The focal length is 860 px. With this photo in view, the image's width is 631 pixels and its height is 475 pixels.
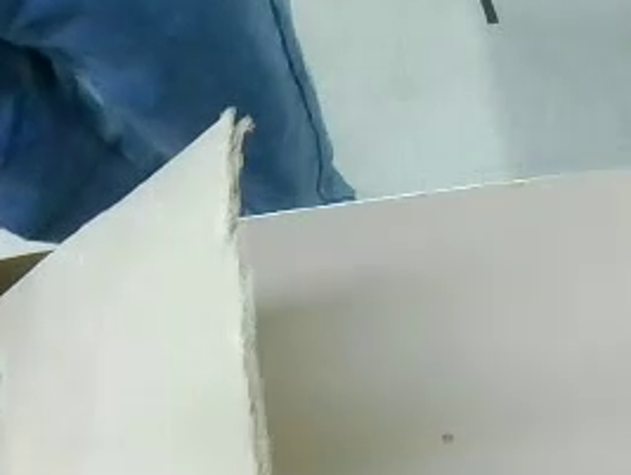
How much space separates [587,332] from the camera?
1.000ft

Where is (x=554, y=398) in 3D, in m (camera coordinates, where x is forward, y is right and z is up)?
(0.298, 0.087, -0.057)

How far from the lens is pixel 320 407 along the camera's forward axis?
31.0cm

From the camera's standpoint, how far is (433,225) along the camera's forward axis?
0.33 metres

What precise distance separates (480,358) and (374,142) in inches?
40.18

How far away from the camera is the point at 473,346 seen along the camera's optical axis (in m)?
0.31

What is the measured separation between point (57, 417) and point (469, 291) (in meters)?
0.18

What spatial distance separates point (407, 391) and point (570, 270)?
0.08 metres

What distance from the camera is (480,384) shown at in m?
0.30

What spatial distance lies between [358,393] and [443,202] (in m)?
0.08

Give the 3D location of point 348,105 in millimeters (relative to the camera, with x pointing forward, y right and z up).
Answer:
(1337, 51, 209)

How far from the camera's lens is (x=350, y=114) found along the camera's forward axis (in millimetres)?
1331

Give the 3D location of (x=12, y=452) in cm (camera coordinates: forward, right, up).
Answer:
(19.6, -7.4, -5.1)

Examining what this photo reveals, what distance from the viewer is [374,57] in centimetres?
135.8

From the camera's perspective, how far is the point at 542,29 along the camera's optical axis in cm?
133.4

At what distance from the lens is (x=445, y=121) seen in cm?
130.4

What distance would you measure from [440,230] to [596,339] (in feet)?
0.24
